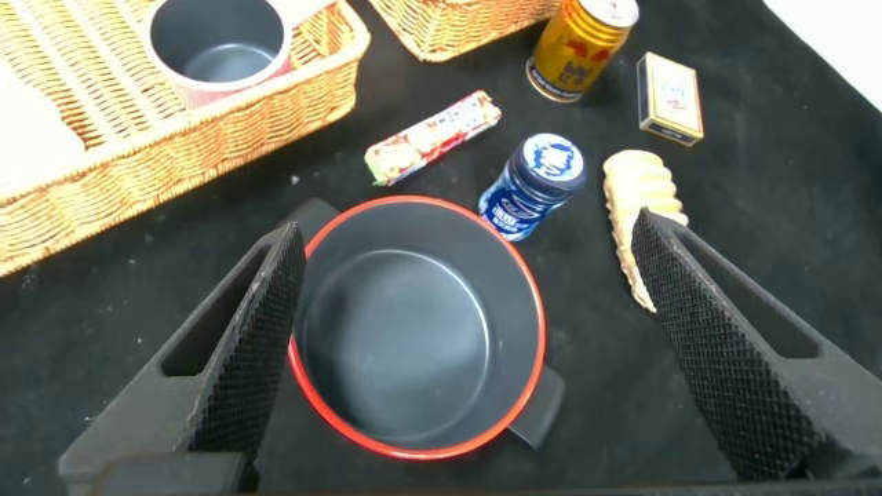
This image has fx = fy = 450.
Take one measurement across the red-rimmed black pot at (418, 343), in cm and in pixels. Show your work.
Physical span ≈ 14.5 cm
Edges: (402, 195), (437, 457)
Apparent span = √((437 − 402)² + (457 − 195)²) = 264 px
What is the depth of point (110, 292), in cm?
26.6
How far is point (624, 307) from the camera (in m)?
0.36
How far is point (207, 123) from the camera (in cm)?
26.0
